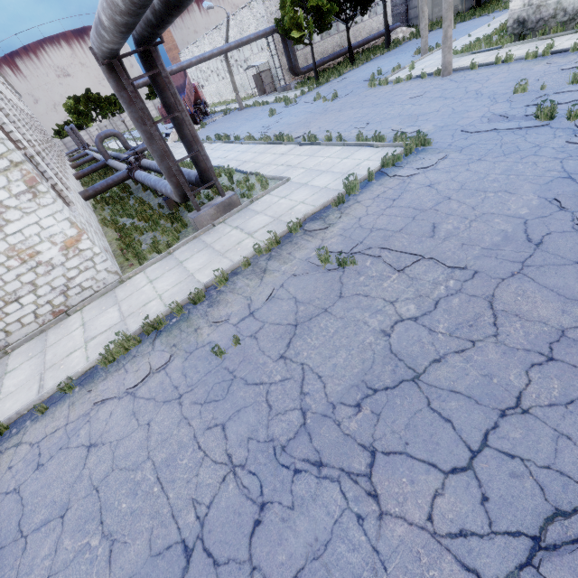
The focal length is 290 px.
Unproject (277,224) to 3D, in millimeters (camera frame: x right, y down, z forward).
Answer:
(-331, -1896, 8484)

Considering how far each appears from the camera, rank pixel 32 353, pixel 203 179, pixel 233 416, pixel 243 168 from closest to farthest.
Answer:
pixel 233 416 < pixel 32 353 < pixel 203 179 < pixel 243 168

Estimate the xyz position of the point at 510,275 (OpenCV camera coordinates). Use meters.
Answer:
(3.51, -0.21, 4.58)

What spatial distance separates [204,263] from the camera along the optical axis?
8141 mm

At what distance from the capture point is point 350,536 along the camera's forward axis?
2895 millimetres

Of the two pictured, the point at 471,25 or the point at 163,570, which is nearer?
the point at 163,570

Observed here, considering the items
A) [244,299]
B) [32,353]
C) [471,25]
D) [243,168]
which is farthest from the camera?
[471,25]

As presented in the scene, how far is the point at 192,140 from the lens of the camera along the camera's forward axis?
9.05 m

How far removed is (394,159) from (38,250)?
10367mm

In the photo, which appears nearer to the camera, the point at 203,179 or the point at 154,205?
the point at 203,179

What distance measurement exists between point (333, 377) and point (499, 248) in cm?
373

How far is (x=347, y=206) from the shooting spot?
26.1ft

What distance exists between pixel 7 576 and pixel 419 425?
5474 mm

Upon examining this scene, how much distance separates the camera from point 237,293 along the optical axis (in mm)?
6586

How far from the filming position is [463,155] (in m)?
7.98

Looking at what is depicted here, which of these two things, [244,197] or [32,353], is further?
[244,197]

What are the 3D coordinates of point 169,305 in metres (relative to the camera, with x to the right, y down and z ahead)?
(-2.94, 0.41, 7.09)

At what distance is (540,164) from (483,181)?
3.95ft

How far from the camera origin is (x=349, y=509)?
305cm

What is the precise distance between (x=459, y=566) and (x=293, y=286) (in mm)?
4564

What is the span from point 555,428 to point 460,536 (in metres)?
1.50

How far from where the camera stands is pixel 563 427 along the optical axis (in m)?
2.99

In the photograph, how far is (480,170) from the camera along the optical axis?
717cm
